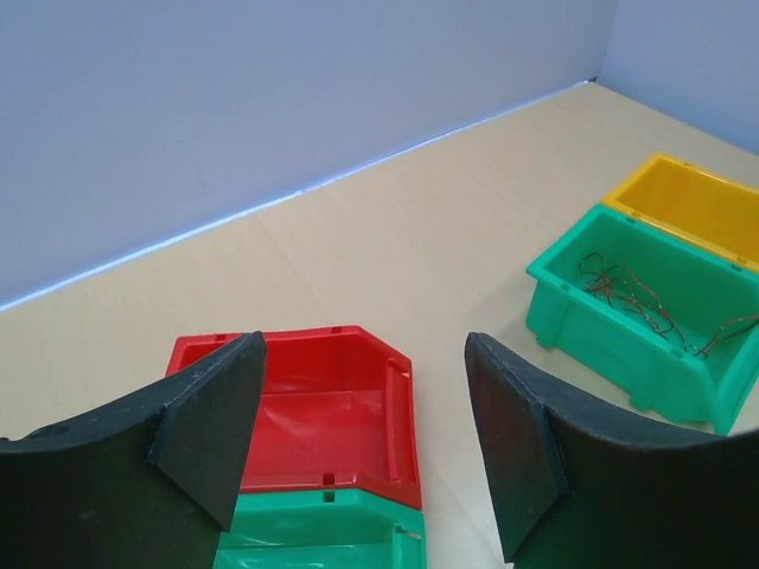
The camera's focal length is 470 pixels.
### How far away along the pointing direction is the green plastic bin at (705, 291) from the gripper fingertips, in millimetres? No need to be exact.
about 164 mm

### Give me the side offset to the green plastic bin at (705, 291), measured from the fingertips. I need it in millimetres. No need to be exact.
281 mm right

